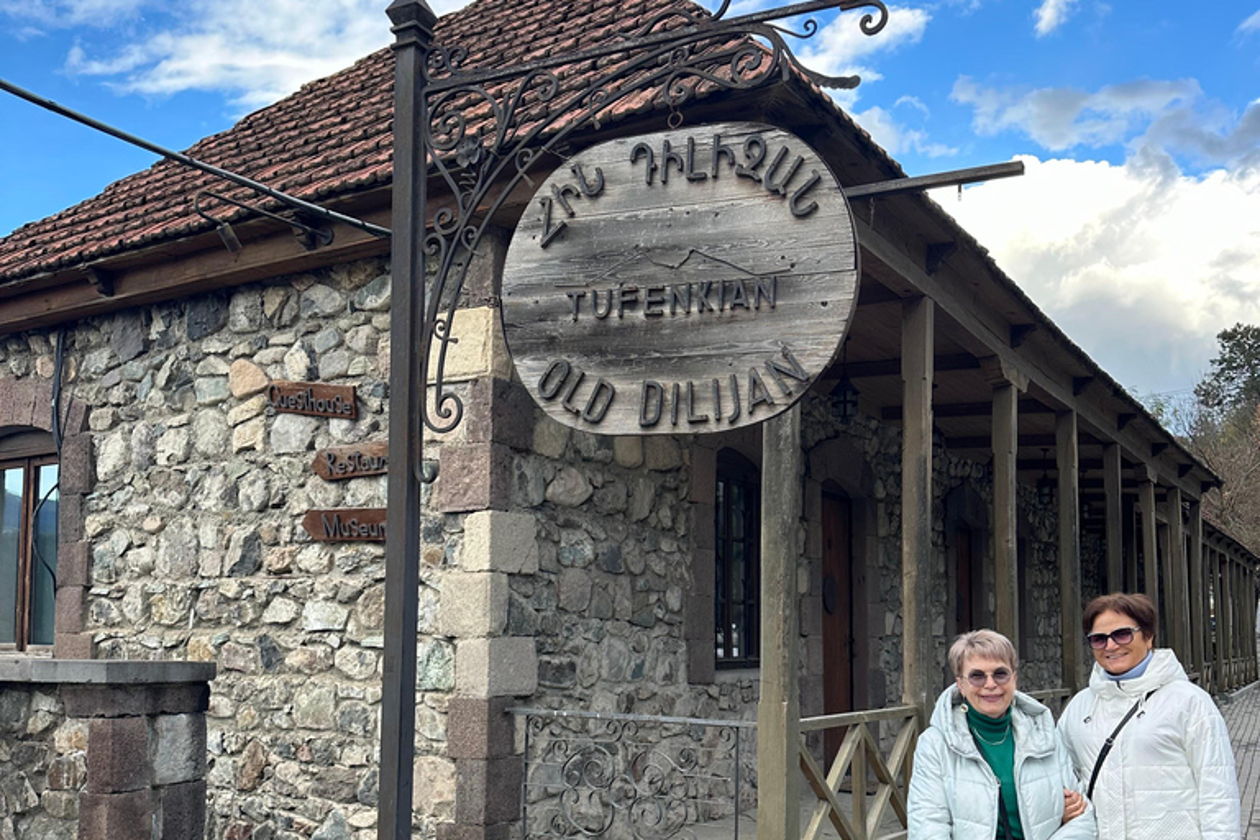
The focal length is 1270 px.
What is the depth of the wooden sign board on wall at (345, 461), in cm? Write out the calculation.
Opposite edges: (311, 467), (387, 456)
Real size ≈ 37.4 cm
Apparent size = √((387 - 311)² + (467 - 456)²) = 77 px
Distance from the camera = focal length · real size / apparent size = 1270 · 37.4 / 77 = 616.9 cm
